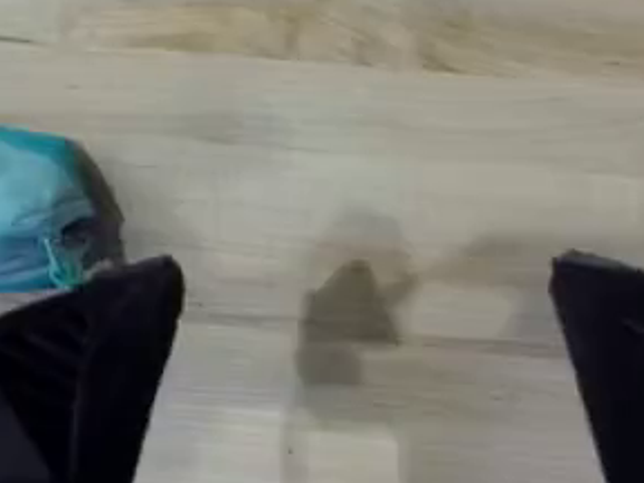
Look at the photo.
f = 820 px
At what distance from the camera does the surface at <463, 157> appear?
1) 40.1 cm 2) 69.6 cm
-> 1
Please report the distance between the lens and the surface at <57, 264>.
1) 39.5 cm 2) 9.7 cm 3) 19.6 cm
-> 1
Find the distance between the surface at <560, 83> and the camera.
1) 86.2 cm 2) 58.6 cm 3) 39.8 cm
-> 3
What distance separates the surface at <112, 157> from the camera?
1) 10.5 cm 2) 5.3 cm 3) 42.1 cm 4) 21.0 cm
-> 3
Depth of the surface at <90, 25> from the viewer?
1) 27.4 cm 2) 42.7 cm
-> 2
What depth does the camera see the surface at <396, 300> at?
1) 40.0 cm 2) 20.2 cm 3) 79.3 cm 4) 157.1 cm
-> 1
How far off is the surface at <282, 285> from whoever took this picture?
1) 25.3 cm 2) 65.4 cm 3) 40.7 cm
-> 3
